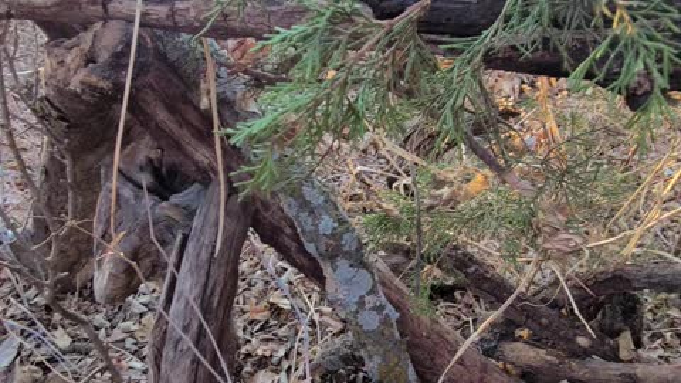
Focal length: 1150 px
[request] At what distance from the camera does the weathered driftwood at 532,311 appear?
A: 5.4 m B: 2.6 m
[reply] B: 2.6 m
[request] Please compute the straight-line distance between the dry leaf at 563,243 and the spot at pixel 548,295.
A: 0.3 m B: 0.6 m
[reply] B: 0.6 m
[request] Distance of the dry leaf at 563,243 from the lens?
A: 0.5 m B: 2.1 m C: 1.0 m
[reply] B: 2.1 m
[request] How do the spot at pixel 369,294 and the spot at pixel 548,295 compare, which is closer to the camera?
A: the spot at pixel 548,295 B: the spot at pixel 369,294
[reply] B: the spot at pixel 369,294
